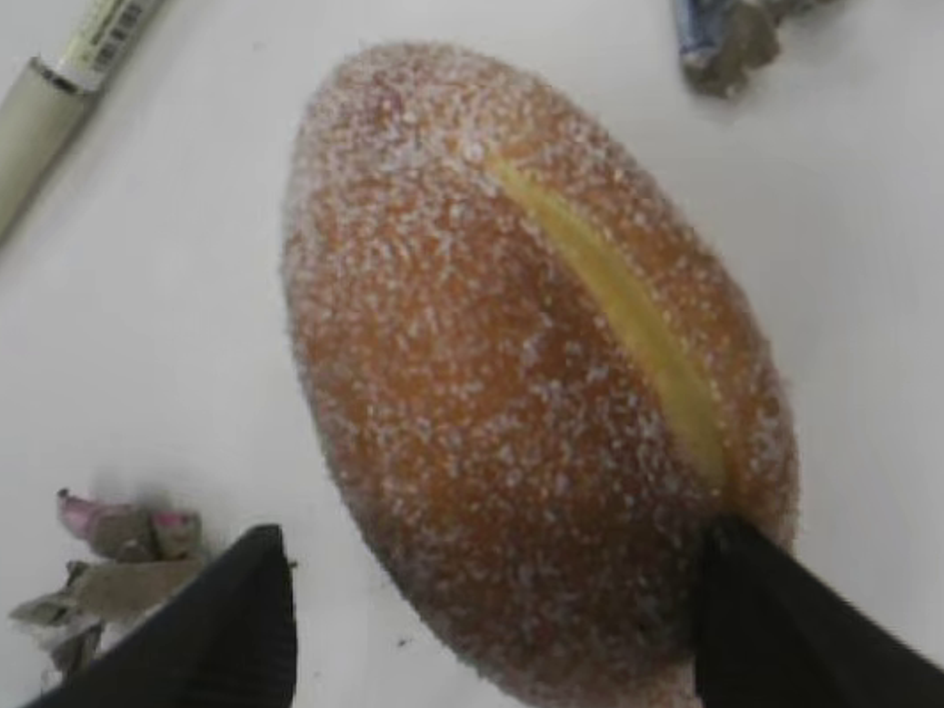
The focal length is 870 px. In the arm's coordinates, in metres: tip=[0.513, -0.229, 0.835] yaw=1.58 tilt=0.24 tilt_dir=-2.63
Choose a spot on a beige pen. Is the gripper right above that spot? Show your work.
Beige pen: at (43, 112)
Where the gripper would land: (490, 547)
Offset right in the picture ≈ -0.085 m
Offset up in the picture ≈ 0.061 m
Picture right, in the arm's axes = (cos(yaw), sin(yaw)) = (cos(1.58), sin(1.58)) = (-0.009, 1.000)
Picture up, in the arm's axes = (-sin(yaw), cos(yaw)) = (-1.000, -0.009)
Move = offset right · picture right + offset up · picture up = -0.085 · (-0.009, 1.000) + 0.061 · (-1.000, -0.009) = (-0.060, -0.086) m
New position = tip + move = (0.513, -0.229) + (-0.060, -0.086) = (0.453, -0.315) m
Length of the move = √((-0.060)² + (-0.086)²) = 0.105 m
Lined up (within 0.02 m)? 0.105 ≥ 0.02, so no
